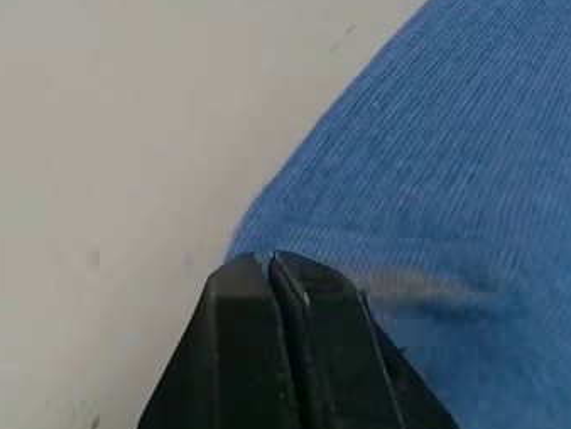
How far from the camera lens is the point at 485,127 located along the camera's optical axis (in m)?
0.12

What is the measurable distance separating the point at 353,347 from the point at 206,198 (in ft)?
0.17

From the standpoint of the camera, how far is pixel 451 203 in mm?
111

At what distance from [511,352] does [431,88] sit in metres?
0.06

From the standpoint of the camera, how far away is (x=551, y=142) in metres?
0.12

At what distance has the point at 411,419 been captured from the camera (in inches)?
2.56

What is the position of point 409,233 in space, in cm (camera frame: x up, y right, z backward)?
(-0.3, 1.9, -10.7)

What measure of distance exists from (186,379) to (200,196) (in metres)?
0.05

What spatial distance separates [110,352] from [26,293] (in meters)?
0.02

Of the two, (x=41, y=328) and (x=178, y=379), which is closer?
(x=178, y=379)

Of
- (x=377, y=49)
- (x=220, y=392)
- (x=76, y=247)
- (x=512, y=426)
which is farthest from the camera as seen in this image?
(x=377, y=49)

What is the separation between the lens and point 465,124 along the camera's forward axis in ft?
0.41

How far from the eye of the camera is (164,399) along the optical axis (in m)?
0.07

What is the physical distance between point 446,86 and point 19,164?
0.08 m

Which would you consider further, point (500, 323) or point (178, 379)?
point (500, 323)

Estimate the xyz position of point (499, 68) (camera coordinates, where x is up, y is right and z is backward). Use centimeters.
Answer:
(2.8, 4.1, -13.5)

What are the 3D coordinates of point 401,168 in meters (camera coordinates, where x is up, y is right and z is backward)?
(0.008, 0.019, -0.116)

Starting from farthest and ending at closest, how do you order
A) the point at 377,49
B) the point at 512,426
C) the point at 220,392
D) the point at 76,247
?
the point at 377,49 → the point at 76,247 → the point at 512,426 → the point at 220,392

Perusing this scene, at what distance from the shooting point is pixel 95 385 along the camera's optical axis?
3.70 inches

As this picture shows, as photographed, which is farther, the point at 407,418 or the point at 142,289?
the point at 142,289

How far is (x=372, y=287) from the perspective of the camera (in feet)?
0.33

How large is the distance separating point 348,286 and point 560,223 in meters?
0.04

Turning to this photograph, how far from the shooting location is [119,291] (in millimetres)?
104
